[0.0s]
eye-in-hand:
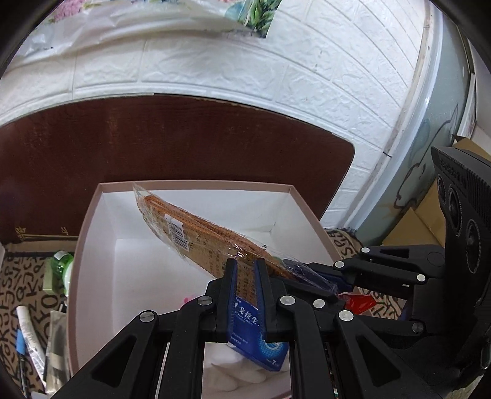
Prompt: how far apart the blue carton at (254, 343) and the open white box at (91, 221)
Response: approximately 23 centimetres

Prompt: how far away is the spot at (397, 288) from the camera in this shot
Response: approximately 9 centimetres

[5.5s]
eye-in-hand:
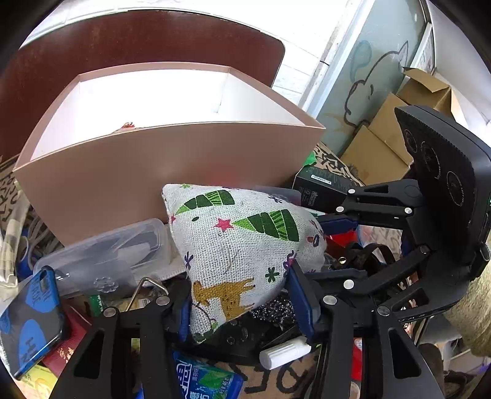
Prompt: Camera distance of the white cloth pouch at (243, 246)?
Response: approximately 9 centimetres

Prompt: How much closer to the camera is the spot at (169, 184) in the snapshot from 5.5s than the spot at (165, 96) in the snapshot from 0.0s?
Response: 4 centimetres

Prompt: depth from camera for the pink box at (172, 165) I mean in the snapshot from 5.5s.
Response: approximately 13 centimetres

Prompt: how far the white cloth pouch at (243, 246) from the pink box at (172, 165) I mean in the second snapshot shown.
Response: approximately 8 centimetres

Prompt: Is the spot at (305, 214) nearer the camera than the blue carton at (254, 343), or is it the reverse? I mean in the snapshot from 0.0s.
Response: the blue carton at (254, 343)

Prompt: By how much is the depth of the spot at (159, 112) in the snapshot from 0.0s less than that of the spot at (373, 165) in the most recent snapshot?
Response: 67 centimetres

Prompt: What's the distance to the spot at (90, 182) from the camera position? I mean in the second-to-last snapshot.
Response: approximately 19 centimetres

